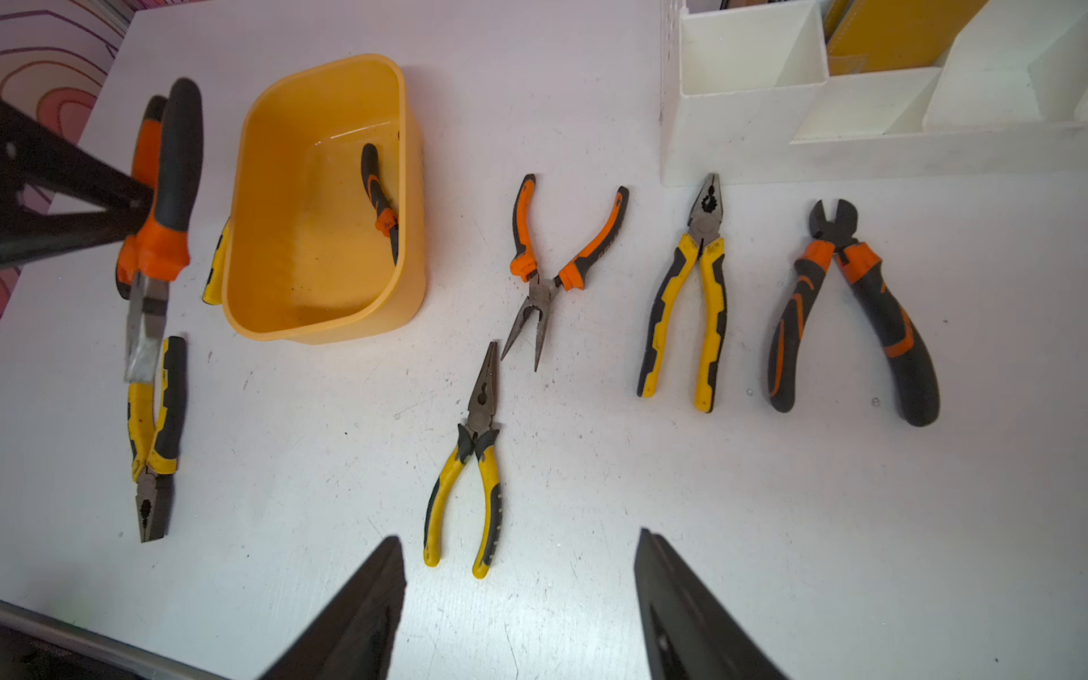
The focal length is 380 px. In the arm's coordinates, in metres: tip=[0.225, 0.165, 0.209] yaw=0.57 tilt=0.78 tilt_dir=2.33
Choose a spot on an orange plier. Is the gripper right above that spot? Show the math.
Orange plier: pixel (177, 165)
Spot straight below the gripper: (583, 498)
Gap right in the picture ≈ -0.207 m
Gap up in the picture ≈ 0.168 m
Picture right, in the arm's axes = (cos(yaw), sin(yaw)) = (cos(0.57), sin(0.57)) = (0.842, 0.540)
Picture up, in the arm's axes = (-sin(yaw), cos(yaw)) = (-0.540, 0.842)
Move = gap right · picture right + gap up · picture up = -0.207 · (0.842, 0.540) + 0.168 · (-0.540, 0.842) = (-0.265, 0.030) m
Goal = tip + move = (0.225, 0.165) + (-0.265, 0.030) = (-0.040, 0.195) m
Distance to move = √((-0.265)² + 0.030²) = 0.267 m
Lined up (within 0.02 m)? 0.267 ≥ 0.02, so no
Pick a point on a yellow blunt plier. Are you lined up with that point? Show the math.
Yellow blunt plier: pixel (704, 229)
Spot straight below the gripper: (583, 498)
Gap right in the picture ≈ 0.104 m
Gap up in the picture ≈ 0.191 m
Picture right, in the arm's axes = (cos(yaw), sin(yaw)) = (cos(0.57), sin(0.57)) = (0.842, 0.540)
Picture up, in the arm's axes = (-sin(yaw), cos(yaw)) = (-0.540, 0.842)
Move = gap right · picture right + gap up · picture up = 0.104 · (0.842, 0.540) + 0.191 · (-0.540, 0.842) = (-0.016, 0.217) m
Goal = tip + move = (0.225, 0.165) + (-0.016, 0.217) = (0.209, 0.382) m
Distance to move = √((-0.016)² + 0.217²) = 0.218 m
Lined up (within 0.02 m)? 0.218 ≥ 0.02, so no
